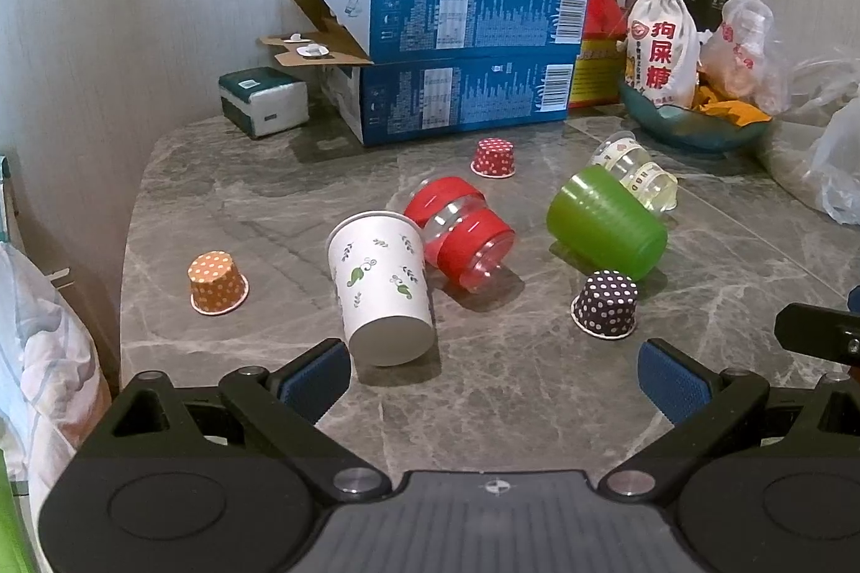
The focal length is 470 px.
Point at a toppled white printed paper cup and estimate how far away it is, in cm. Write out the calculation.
Location: (377, 249)
Edge pixels: (368, 211), (394, 365)
Apparent span = sqrt((394 - 368)^2 + (365 - 211)^2) = 156 px
Actual span ≈ 9.9 cm
Distance from the camera = focal length * actual span / apparent span = 470 * 9.9 / 156 = 29.8 cm
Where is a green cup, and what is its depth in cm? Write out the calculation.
Location: (594, 215)
Edge pixels: (562, 186), (650, 269)
Apparent span = sqrt((650 - 562)^2 + (269 - 186)^2) = 121 px
Actual span ≈ 9.5 cm
Distance from the camera = focal length * actual span / apparent span = 470 * 9.5 / 121 = 36.9 cm
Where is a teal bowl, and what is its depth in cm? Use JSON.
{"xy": [684, 128], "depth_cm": 56.4}
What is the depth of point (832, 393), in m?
0.075
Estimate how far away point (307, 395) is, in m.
0.106
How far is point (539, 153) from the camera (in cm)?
55.9
